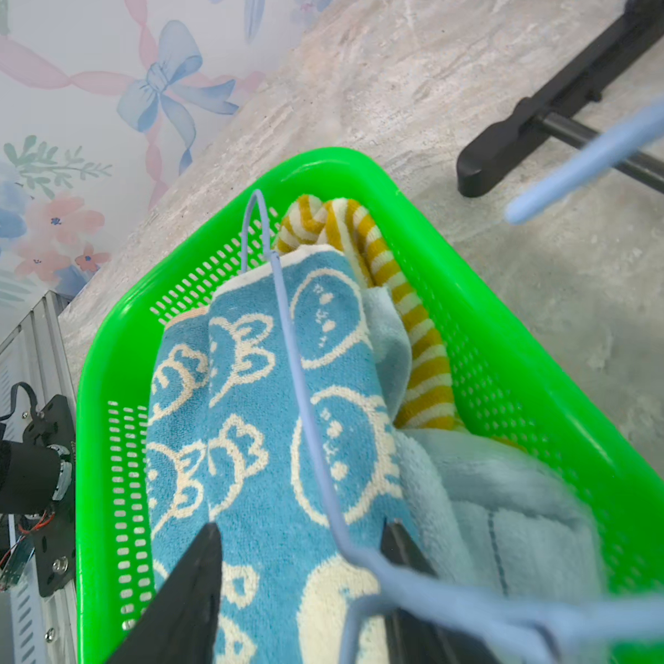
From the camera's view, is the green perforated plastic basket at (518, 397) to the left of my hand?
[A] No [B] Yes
A
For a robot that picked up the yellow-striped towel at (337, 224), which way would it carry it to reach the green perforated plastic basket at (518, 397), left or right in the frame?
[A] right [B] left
A
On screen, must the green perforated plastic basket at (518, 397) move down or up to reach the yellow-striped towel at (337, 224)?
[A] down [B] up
B
